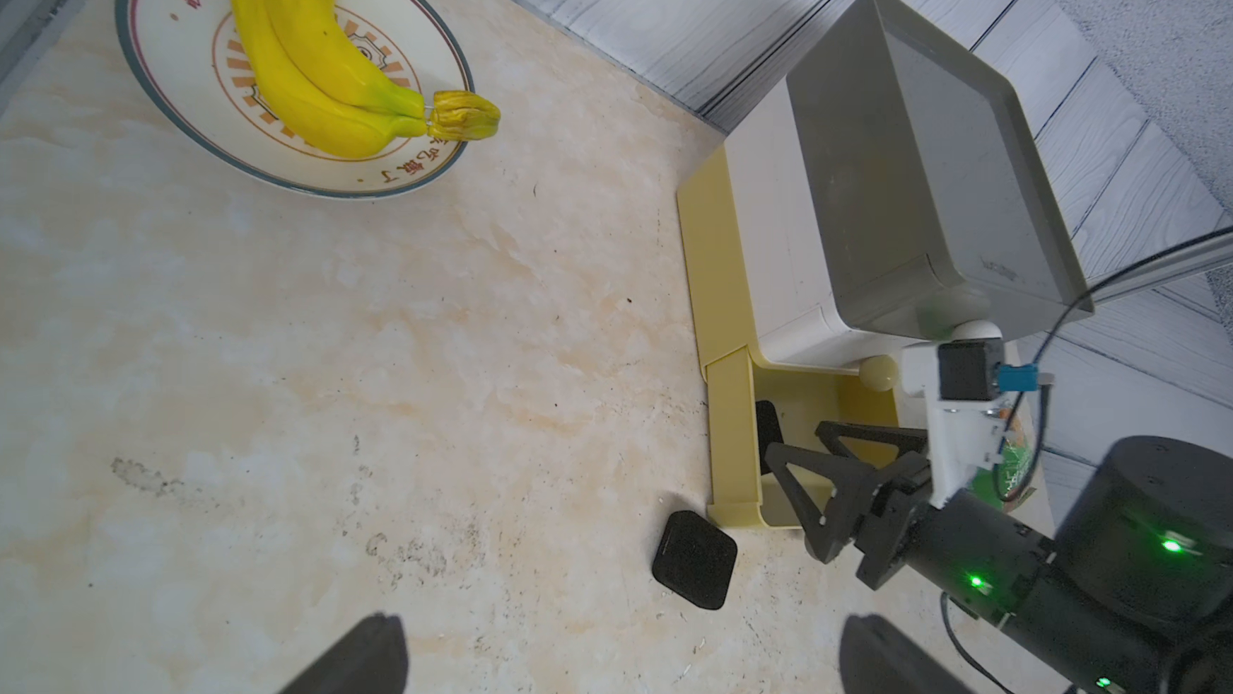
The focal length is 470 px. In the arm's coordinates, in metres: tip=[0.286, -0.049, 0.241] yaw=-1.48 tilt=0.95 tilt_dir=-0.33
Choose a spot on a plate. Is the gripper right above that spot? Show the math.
Plate: at (175, 18)
Going straight down, the gripper lands at: (418, 576)
Gap right in the image ≈ -0.181 m
Gap up in the image ≈ 0.299 m
Image right, in the arm's axes = (cos(yaw), sin(yaw)) = (cos(-1.48), sin(-1.48)) = (0.091, -0.996)
Image up, in the arm's axes = (-sin(yaw), cos(yaw)) = (0.996, 0.091)
Move = gap right × image right + gap up × image up = -0.181 × (0.091, -0.996) + 0.299 × (0.996, 0.091) = (0.281, 0.207) m
Target = tip + move = (0.286, -0.049) + (0.281, 0.207) = (0.567, 0.158) m
Distance to move = √(0.281² + 0.207²) = 0.349 m
Lined up (within 0.02 m)? 0.349 ≥ 0.02, so no
